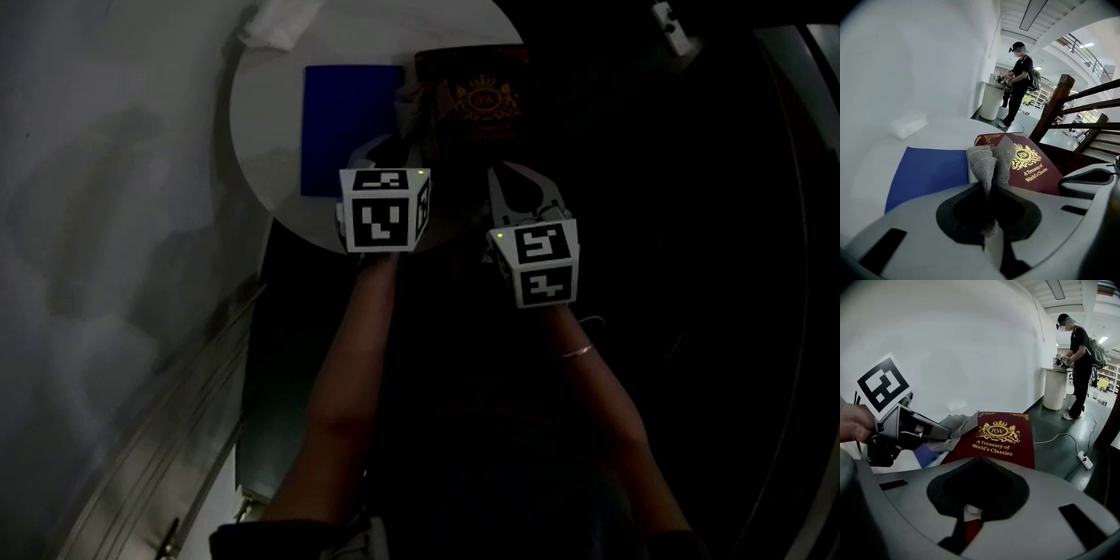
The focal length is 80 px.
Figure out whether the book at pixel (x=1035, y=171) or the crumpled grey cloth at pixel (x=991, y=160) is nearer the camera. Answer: crumpled grey cloth
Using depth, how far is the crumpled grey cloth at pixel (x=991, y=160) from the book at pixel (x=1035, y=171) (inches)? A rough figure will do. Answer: 4
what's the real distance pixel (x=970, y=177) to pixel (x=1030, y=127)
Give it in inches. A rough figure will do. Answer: 96
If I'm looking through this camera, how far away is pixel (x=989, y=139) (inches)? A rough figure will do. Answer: 7
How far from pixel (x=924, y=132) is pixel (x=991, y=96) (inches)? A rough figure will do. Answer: 62
